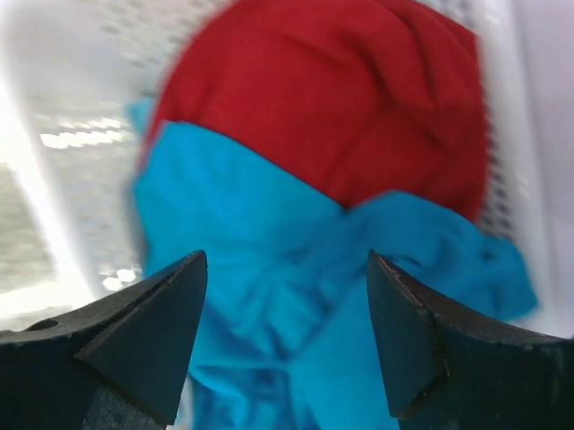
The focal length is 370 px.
Input: What's the camera's distance to the red cloth at column 337, row 95? A rough figure will do.
Output: About 8 in.
Input: How far is the teal t-shirt at column 272, row 300 from where the picture was taken? A rough figure will do.
Output: About 9 in.
Input: Check: the point at column 49, row 323 nearer than 2.4 in to camera?
Output: No.
Input: What depth would a depth sensor at the camera report for the point at column 318, row 418? A rough figure will do.
Output: About 9 in.
Input: depth of the point at column 332, row 228
A rough figure will do.
Output: About 8 in.
Input: For this image, determine the depth of the point at column 502, row 277. A rough figure will do.
Output: About 8 in.
Input: Estimate depth: the point at column 189, row 154. A rough figure will do.
Output: About 8 in.
